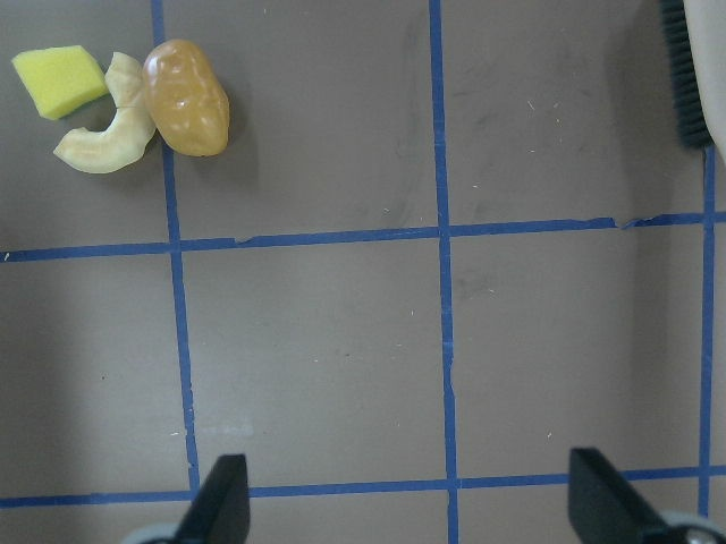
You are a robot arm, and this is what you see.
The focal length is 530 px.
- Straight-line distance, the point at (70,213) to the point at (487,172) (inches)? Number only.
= 14.9
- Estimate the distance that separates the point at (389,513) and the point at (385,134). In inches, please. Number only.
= 14.0
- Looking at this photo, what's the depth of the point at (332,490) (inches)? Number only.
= 19.8
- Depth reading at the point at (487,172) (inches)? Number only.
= 18.4
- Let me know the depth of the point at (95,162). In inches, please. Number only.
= 17.5
